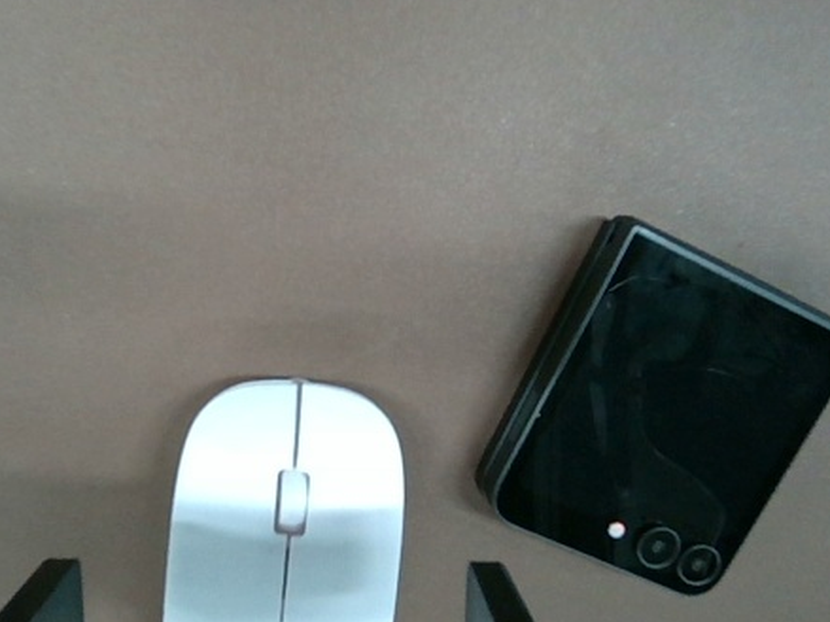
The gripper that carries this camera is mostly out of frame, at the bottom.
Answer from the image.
Determine how far the end effector tips are from the mouse @ (x=282, y=602). 0.013 metres.
